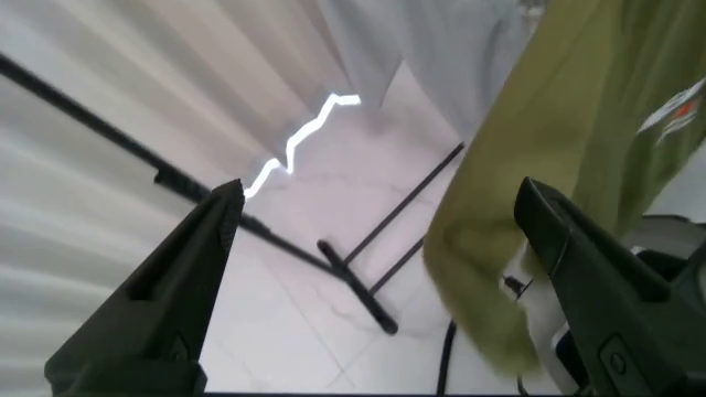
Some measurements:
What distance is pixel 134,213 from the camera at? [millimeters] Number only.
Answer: 1297
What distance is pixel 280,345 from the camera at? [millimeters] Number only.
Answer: 1183
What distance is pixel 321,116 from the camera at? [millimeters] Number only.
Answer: 1571
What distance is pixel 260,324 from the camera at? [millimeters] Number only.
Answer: 1248
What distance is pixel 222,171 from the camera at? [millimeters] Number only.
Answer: 1443
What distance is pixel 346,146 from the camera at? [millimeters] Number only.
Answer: 1452
